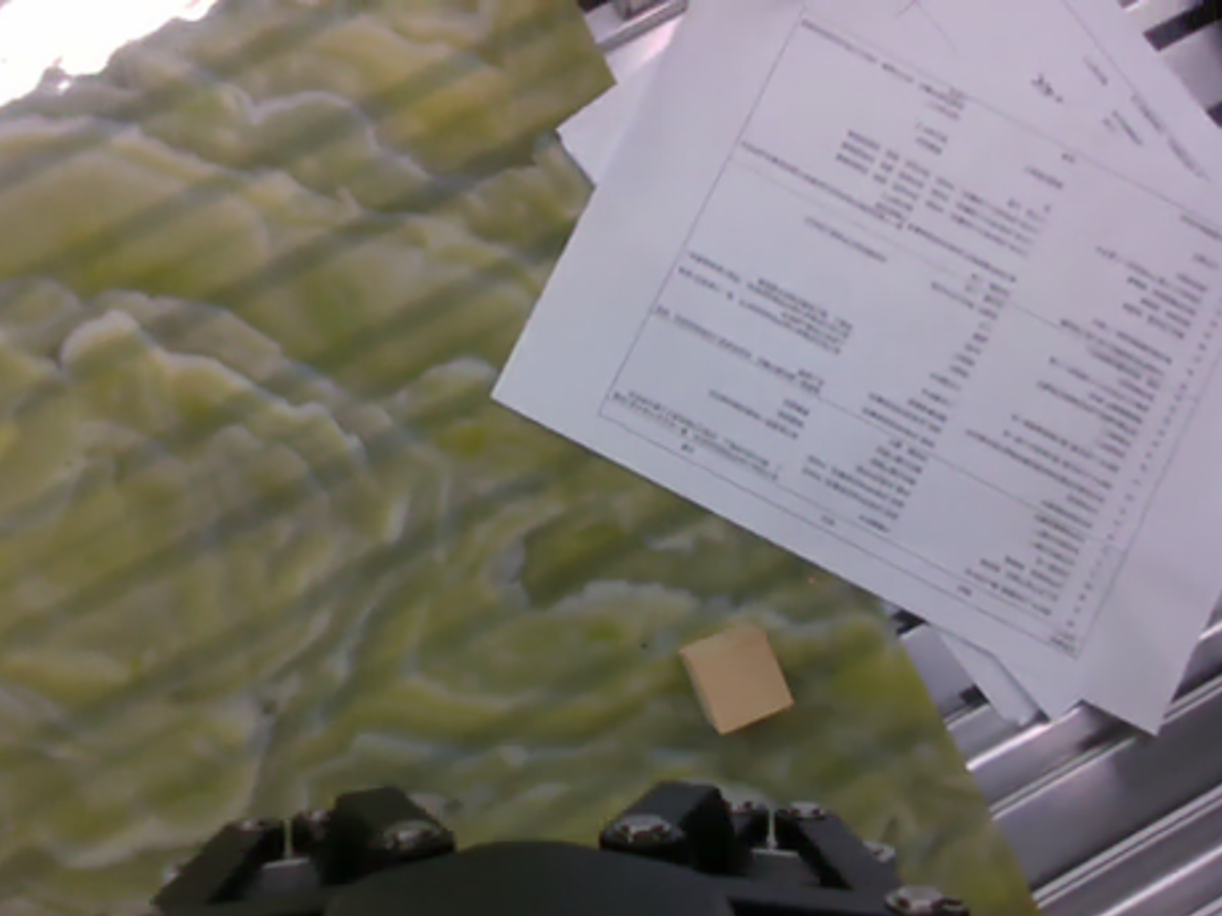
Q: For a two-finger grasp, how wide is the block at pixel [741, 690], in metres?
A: 0.034
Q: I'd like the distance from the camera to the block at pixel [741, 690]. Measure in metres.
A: 0.468
